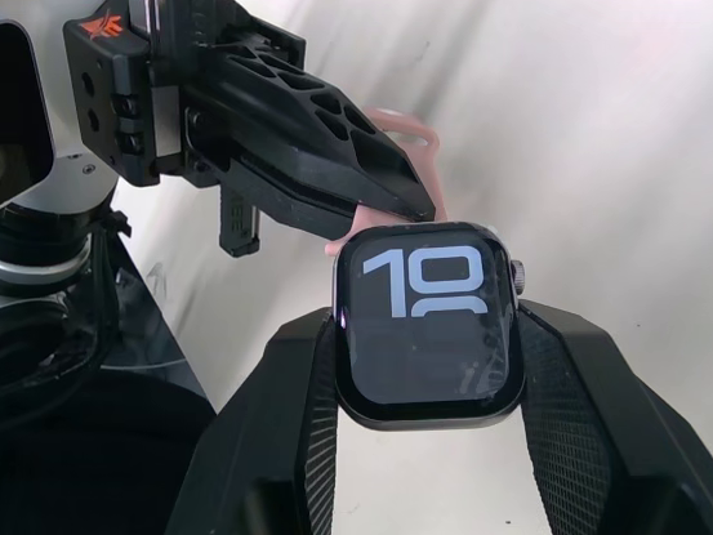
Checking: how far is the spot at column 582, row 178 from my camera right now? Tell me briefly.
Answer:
The depth of the spot at column 582, row 178 is 17.5 cm.
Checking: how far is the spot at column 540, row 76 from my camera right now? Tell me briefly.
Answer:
The depth of the spot at column 540, row 76 is 19.5 cm.
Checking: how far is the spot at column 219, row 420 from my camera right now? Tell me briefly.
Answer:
The depth of the spot at column 219, row 420 is 6.6 cm.
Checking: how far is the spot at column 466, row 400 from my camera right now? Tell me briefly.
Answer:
The depth of the spot at column 466, row 400 is 8.8 cm.
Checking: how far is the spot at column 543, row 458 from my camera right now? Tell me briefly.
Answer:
The depth of the spot at column 543, row 458 is 8.1 cm.
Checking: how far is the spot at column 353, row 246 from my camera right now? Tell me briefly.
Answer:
The depth of the spot at column 353, row 246 is 10.2 cm.
